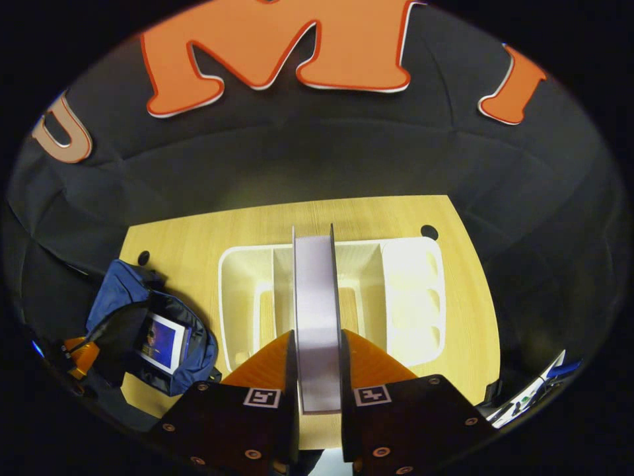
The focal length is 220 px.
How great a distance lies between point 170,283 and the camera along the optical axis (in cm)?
45.3

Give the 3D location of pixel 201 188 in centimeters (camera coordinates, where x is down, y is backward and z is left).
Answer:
(-13.1, -42.4, 26.6)

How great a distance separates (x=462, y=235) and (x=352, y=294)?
1.300 ft

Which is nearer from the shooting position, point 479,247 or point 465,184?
point 465,184

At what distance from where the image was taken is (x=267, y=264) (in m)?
0.349

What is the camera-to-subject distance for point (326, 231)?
52.6 centimetres

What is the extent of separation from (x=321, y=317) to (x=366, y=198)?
49.9 centimetres

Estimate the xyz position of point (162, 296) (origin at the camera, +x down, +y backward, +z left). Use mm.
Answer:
(153, -382, 363)

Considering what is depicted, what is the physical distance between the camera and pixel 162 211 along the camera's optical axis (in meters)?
0.486

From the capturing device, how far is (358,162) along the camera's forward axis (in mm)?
401

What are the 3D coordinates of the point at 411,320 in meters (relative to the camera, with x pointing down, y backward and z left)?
(0.138, -0.272, -0.142)

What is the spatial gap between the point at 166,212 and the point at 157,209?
0.034m

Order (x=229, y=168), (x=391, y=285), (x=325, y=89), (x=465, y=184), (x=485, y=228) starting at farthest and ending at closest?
1. (x=485, y=228)
2. (x=465, y=184)
3. (x=229, y=168)
4. (x=391, y=285)
5. (x=325, y=89)

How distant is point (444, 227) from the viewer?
1.738ft

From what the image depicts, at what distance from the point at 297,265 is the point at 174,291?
482 millimetres

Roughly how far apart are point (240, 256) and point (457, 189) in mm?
620

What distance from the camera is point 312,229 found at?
52.8 centimetres

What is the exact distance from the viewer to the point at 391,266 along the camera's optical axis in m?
0.301

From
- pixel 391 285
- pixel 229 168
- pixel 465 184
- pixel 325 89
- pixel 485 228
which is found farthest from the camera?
pixel 485 228

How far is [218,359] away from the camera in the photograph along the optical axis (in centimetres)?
36.0

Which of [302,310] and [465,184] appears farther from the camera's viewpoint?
[465,184]

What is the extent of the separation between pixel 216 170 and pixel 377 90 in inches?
13.11

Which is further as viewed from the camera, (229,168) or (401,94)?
(229,168)
